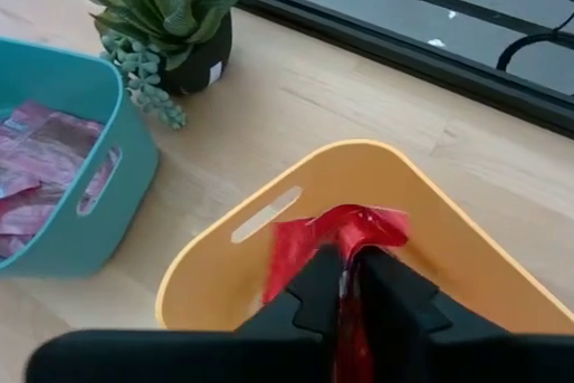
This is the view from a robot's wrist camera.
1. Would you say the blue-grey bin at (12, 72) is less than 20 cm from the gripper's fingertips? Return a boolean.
false
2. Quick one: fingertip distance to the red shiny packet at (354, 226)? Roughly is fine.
about 1 cm
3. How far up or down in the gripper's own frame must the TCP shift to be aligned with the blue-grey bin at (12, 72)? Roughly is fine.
5 cm up
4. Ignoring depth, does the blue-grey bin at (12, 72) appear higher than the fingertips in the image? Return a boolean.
true
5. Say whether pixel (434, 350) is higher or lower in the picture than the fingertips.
lower
